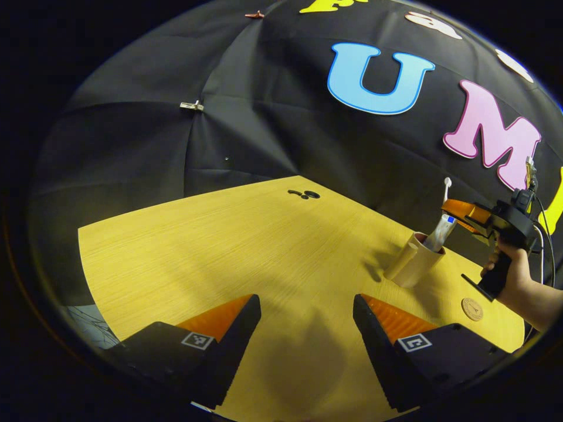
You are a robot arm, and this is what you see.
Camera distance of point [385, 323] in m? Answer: 0.082 m.
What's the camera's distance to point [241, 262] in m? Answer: 0.247 m.
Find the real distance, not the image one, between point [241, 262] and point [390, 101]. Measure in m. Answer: 0.585 m.
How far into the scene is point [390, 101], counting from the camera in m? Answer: 0.385 m.
